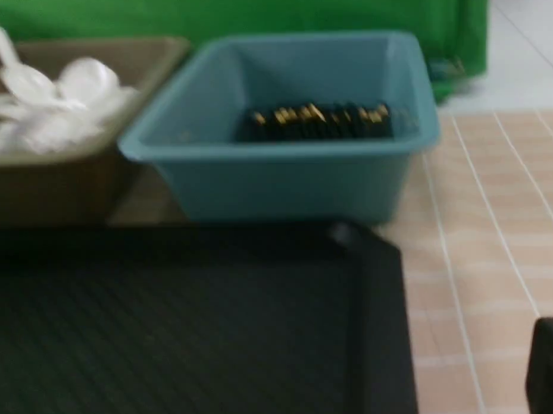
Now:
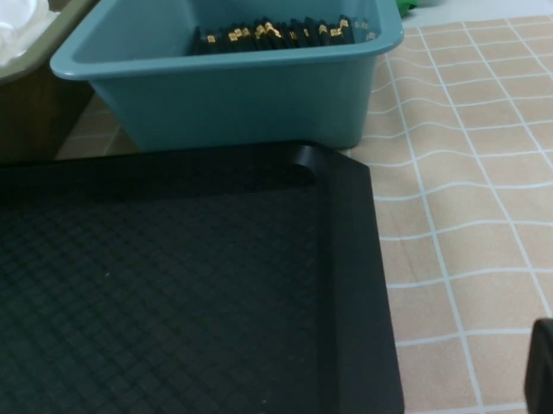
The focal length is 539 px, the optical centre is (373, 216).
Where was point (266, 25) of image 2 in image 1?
[311, 108]
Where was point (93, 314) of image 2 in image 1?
[133, 375]
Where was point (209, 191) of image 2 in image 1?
[248, 261]
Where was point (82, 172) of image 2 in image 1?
[134, 238]
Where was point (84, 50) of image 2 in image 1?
[151, 133]
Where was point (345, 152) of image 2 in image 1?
[378, 230]
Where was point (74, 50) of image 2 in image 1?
[141, 133]
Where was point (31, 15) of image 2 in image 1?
[102, 93]
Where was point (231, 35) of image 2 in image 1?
[279, 117]
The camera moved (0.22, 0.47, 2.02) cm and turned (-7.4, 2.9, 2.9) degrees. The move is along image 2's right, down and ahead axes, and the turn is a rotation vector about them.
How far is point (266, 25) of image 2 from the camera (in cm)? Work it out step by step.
In image 1: (311, 108)
Lens distortion: small
Corrected for the turn = (311, 108) rotated by (7.4, -2.9, -2.9) degrees = (273, 36)
Shift in y = 36 - 25 = 11 px
Pixels from centre = 36 - 216 = -180 px
Depth = (focal length × move down - pixels from centre × move ahead) / shift = (539 × 0.47 - (-180) × 2.02) / 11 = (253.33 - (-363.6)) / 11 = 616.93 / 11 = 56.1 cm
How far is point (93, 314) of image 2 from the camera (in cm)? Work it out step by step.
In image 1: (133, 375)
Lens distortion: small
Corrected for the turn = (133, 375) rotated by (7.4, -2.9, -2.9) degrees = (114, 317)
Shift in x = 114 - 93 = 21 px
Pixels from centre = 114 - 373 = -259 px
Depth = (focal length × move right - pixels from centre × move ahead) / shift = (539 × 0.22 - (-259) × 2.02) / 21 = (118.58 - (-523.18)) / 21 = 641.76 / 21 = 30.6 cm
